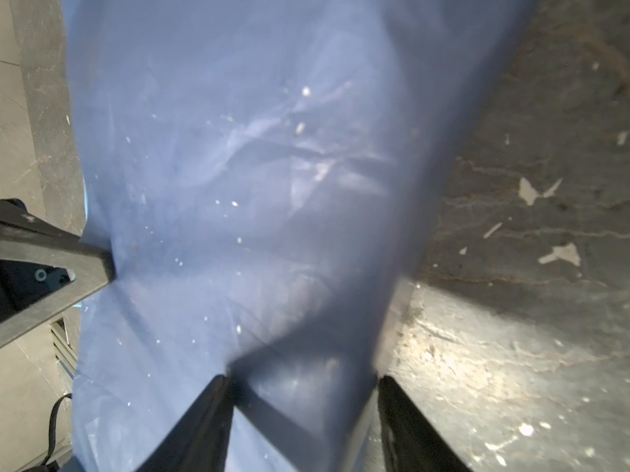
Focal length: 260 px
Which is the more distant of the point at 34,380 and the point at 431,348?
The point at 34,380.
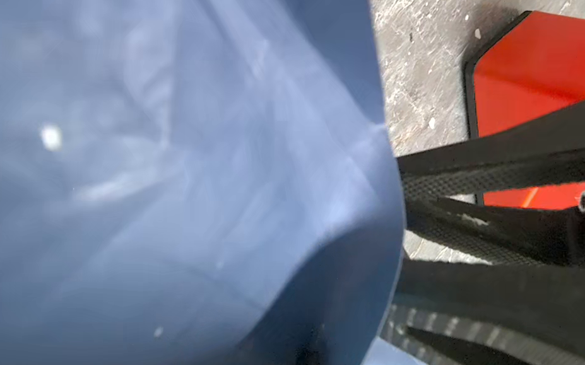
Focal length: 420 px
Which is the more distant of the point at 439,3 and the point at 344,350?
The point at 439,3.
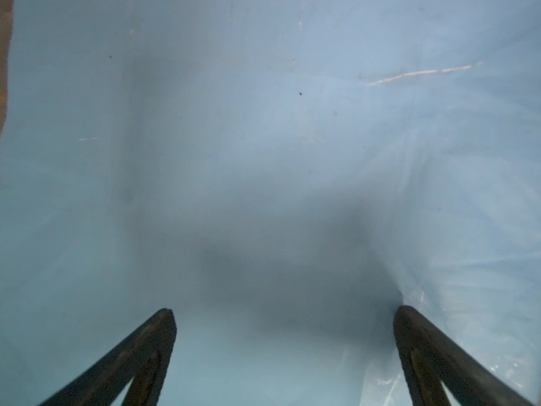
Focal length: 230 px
Which is the more distant of the point at 138,194 and the point at 323,92?
The point at 138,194.
